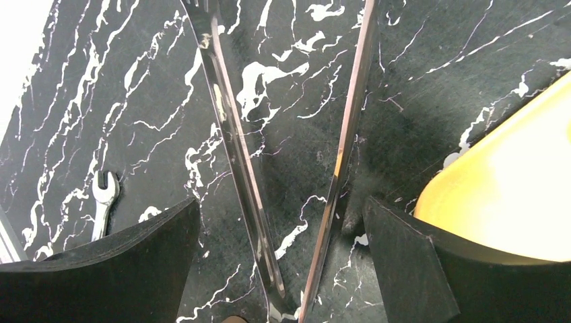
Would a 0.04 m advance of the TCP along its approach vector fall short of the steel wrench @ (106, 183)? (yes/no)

yes

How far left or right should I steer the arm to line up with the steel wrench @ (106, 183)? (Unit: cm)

left: 16.8

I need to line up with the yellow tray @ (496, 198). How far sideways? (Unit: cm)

right: 10.3

